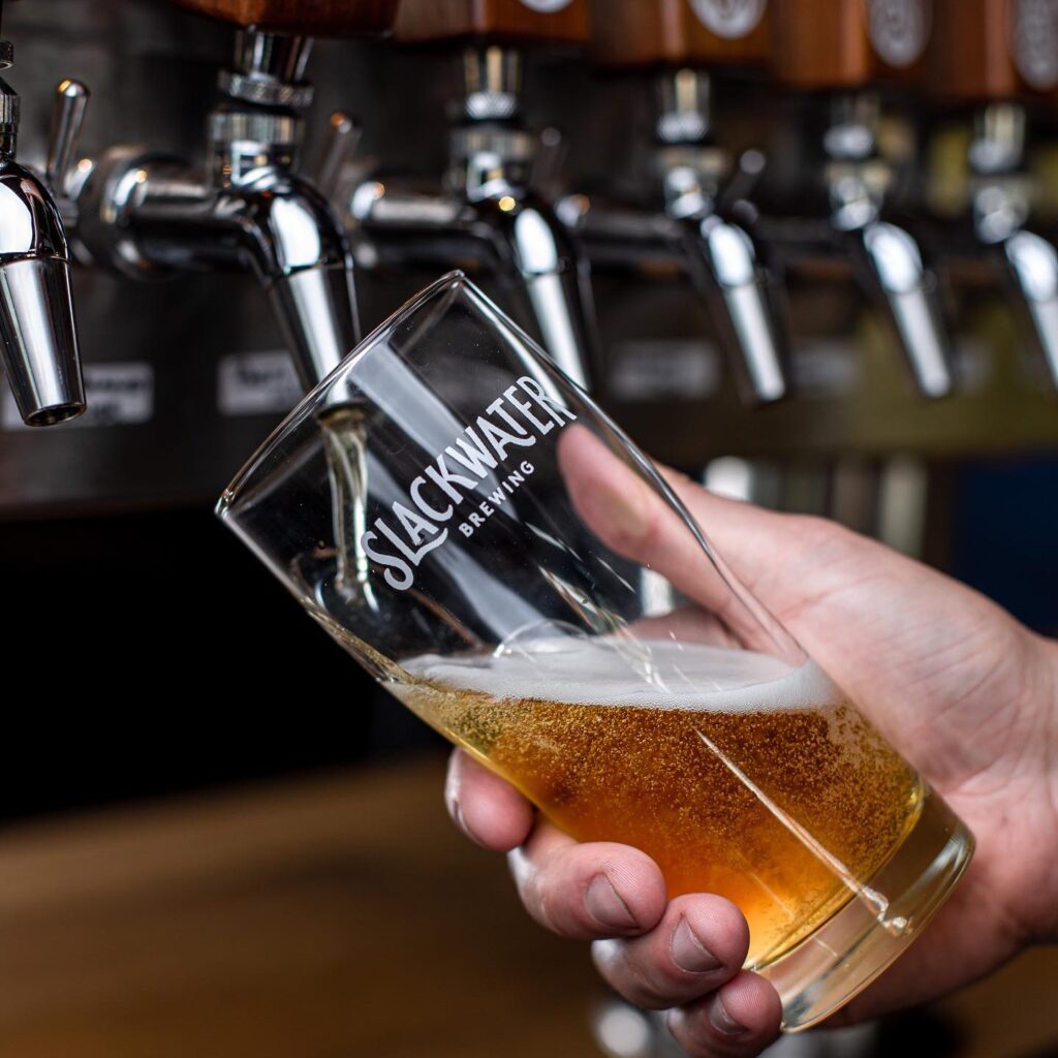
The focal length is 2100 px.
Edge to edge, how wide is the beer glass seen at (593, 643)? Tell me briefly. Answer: Probably around 6.7 centimeters.
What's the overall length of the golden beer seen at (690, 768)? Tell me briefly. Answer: 10.9 centimeters.
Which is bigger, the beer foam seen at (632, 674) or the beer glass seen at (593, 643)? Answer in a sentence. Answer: The beer glass wins.
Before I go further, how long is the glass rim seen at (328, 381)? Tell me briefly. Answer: Roughly 6.7 centimeters at its longest.
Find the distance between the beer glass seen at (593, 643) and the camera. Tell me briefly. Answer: 43.0 centimeters, roughly.
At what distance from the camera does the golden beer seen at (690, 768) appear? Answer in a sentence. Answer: It's roughly 42.9 centimeters from the lens.
